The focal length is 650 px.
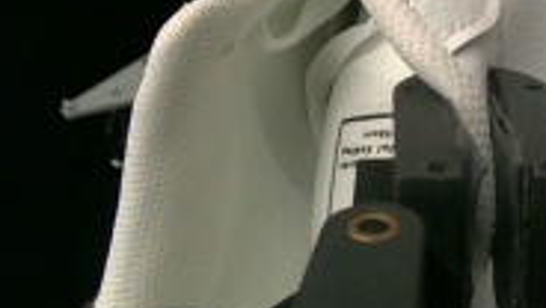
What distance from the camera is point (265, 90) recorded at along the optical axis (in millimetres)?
153

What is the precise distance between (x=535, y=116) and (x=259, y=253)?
0.077 meters

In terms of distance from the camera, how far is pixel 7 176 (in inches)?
51.71

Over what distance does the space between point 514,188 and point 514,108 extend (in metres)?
0.014

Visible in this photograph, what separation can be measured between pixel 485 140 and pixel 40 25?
4.195ft

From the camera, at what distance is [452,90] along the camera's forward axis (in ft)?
0.335

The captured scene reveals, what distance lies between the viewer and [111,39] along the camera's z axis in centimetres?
133.5

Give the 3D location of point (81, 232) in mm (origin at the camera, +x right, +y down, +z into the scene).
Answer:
(-361, 149, 1397)

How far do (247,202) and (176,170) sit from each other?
24 mm

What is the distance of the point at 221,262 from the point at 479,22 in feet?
0.227

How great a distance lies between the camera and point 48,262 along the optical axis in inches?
54.31

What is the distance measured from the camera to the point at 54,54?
1.298 m

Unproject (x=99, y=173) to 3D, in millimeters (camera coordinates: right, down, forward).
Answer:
(-331, 33, 1390)

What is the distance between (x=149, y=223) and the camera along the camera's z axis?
12.1 cm

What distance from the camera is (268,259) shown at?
0.148 meters

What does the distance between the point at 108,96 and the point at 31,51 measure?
2.973ft

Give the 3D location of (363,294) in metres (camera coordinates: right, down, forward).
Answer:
(0.009, 0.013, 0.063)

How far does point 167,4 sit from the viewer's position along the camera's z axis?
1.356m
